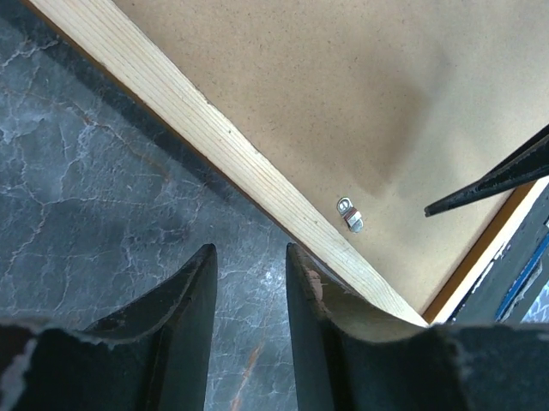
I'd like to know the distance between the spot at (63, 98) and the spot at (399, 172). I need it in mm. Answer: 155 mm
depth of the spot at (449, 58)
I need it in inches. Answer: 7.3 in
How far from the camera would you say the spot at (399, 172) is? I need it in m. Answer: 0.194 m
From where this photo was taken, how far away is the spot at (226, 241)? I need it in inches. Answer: 6.4 in
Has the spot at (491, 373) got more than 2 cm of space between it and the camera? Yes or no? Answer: Yes
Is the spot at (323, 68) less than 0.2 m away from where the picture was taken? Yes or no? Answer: Yes
